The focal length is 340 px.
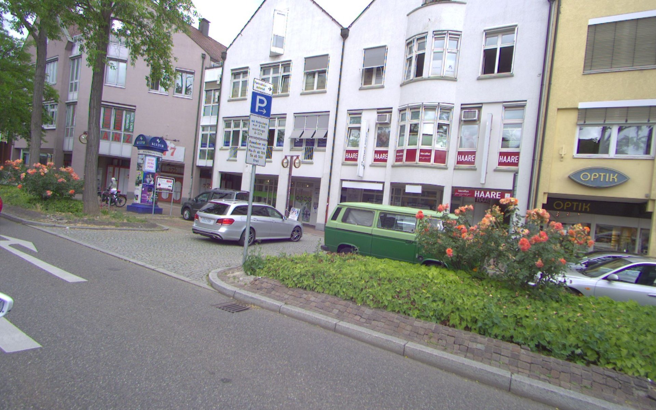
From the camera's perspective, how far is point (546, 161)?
1446cm

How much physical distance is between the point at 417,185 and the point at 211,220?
35.7 feet

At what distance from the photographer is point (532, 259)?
4.87 m

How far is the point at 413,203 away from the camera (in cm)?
2015

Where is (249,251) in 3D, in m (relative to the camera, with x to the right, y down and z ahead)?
(-2.54, 1.14, 10.69)

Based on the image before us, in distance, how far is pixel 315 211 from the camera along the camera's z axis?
23.4 meters

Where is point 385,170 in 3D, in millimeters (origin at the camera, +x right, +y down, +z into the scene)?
(3044, -2256, 18205)

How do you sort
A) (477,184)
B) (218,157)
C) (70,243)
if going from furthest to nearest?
(218,157) → (477,184) → (70,243)

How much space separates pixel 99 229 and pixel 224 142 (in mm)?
15454

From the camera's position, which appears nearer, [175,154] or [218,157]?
[218,157]

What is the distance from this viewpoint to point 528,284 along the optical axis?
516 centimetres

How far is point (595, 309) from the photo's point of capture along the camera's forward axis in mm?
4589

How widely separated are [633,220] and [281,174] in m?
18.1

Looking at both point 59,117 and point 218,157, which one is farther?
point 59,117

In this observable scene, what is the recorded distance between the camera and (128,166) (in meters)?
29.8

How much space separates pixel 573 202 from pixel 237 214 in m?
15.2

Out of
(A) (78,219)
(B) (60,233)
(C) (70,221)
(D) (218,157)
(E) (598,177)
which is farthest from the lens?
(D) (218,157)

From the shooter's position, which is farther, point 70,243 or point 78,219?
point 78,219

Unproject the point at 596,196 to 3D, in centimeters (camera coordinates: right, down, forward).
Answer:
(1110, -69, 1402)

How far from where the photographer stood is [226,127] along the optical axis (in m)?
25.3

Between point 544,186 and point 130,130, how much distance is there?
2873 centimetres

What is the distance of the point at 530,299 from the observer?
4.89 metres

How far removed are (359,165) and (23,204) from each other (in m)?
14.5
